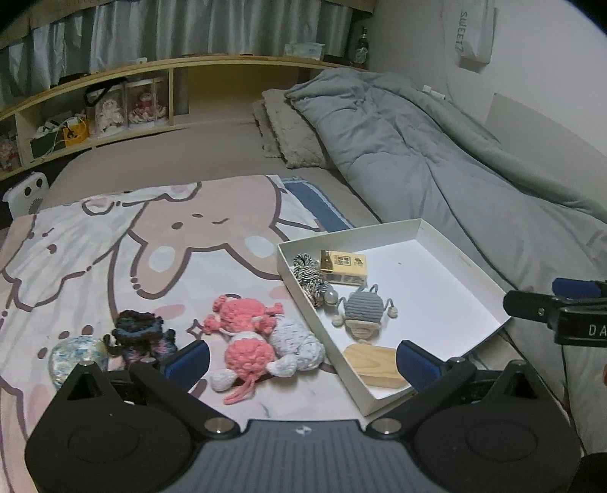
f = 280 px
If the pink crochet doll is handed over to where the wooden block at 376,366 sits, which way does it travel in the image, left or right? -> right
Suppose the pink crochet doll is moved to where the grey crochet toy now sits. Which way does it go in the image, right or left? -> right
